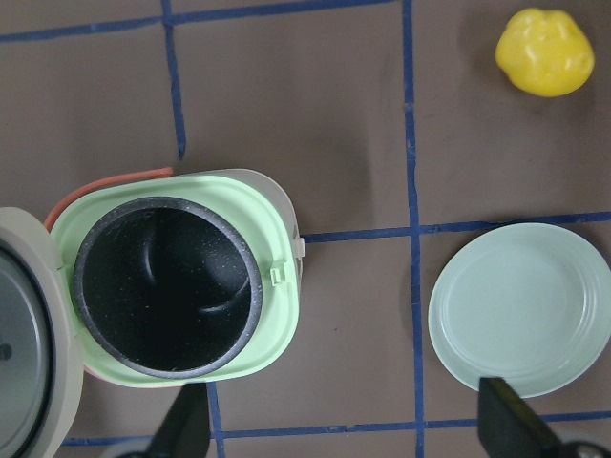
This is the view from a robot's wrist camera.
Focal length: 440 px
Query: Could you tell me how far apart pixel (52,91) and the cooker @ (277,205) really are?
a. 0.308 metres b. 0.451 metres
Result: a. 0.308 metres
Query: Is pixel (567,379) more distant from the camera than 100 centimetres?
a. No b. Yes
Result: a. No
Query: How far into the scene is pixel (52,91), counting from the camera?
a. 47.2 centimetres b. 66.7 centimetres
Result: a. 47.2 centimetres
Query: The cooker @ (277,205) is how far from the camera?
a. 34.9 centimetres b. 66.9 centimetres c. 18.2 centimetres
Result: a. 34.9 centimetres
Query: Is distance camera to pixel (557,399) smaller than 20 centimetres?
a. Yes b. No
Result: b. No
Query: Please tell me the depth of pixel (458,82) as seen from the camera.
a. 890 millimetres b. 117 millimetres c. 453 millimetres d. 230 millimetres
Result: c. 453 millimetres
